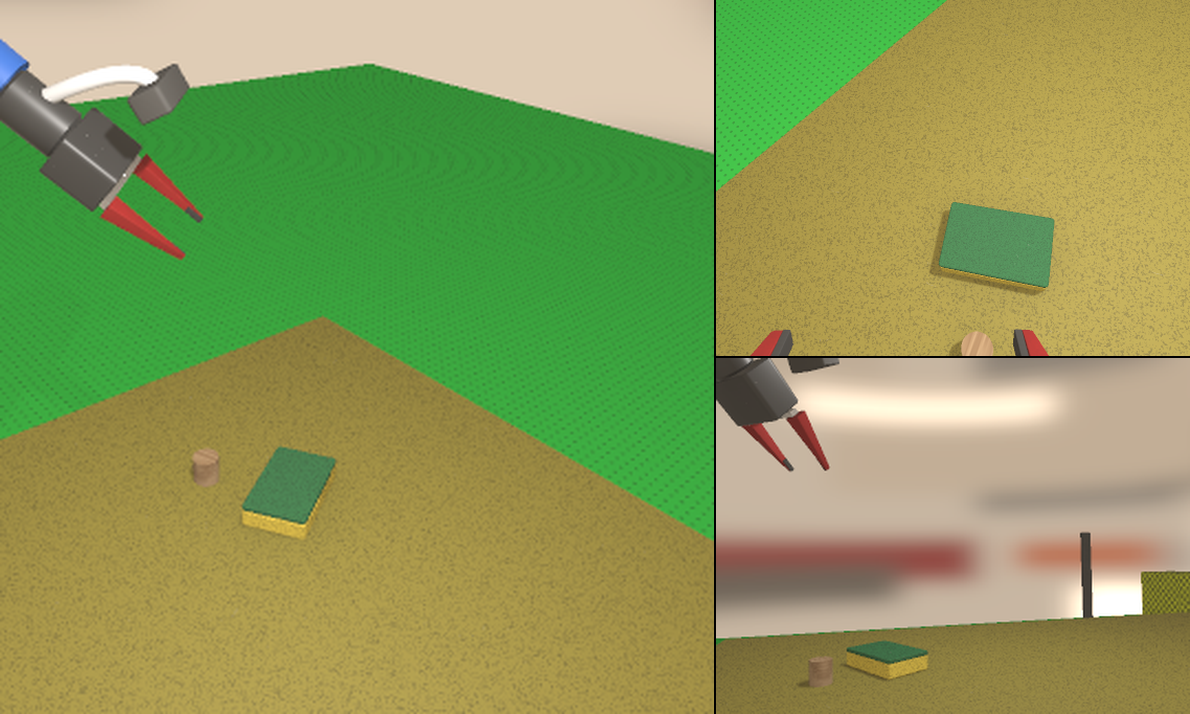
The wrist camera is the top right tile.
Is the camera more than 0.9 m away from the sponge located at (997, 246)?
no
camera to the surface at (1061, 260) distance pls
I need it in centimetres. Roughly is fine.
The estimated depth of the surface at (1061, 260) from the camera is 40 cm.
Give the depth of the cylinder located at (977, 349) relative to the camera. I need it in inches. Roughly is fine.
From where the picture was taken, the cylinder located at (977, 349) is about 13 in away.
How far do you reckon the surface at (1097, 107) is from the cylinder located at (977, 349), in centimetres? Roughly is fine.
Measured point to point, the surface at (1097, 107) and the cylinder located at (977, 349) are 32 cm apart.
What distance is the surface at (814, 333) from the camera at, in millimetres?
Measured from the camera, the surface at (814, 333) is 383 mm away.
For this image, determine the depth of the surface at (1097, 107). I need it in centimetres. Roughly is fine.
Measured from the camera, the surface at (1097, 107) is 48 cm away.
